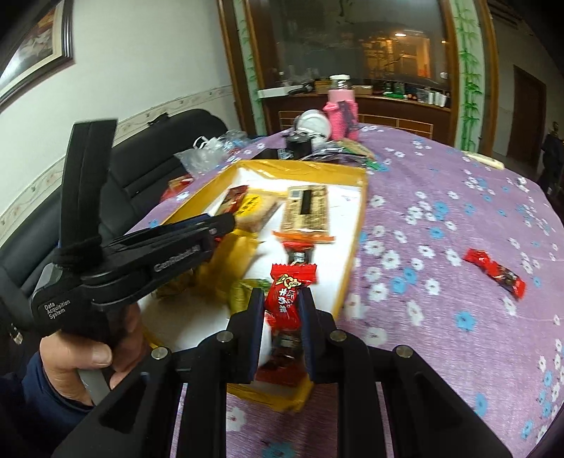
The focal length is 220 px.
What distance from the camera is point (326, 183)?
339 millimetres

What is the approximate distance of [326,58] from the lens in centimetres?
103.2

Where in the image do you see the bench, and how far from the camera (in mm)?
[440, 217], 256 mm

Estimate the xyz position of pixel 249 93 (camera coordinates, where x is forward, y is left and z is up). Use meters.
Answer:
(1.438, 0.255, 1.152)

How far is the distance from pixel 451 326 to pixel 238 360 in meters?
0.194

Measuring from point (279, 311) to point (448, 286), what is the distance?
7.56 inches

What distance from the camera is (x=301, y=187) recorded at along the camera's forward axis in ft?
1.037

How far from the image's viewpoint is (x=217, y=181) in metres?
0.343

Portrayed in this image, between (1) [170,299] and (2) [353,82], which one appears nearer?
(1) [170,299]

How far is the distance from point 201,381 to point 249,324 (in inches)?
1.44

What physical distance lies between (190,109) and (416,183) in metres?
1.619

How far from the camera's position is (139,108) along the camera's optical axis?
1.006m

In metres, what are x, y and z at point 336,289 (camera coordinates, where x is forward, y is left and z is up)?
(0.201, -0.053, -0.050)

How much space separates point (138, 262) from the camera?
0.086 meters

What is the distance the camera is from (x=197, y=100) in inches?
52.89

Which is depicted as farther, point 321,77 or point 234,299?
point 321,77

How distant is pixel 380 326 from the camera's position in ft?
0.525

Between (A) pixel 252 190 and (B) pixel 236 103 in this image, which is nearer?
(A) pixel 252 190
